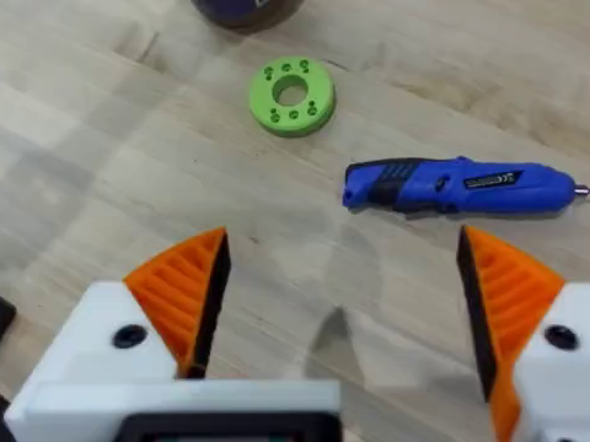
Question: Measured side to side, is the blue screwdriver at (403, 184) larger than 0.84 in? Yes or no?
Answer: Yes

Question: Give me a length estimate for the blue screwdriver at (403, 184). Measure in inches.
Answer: I'd put the blue screwdriver at (403, 184) at 8.7 in.

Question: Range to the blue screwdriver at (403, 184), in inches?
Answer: Roughly 15.9 in.

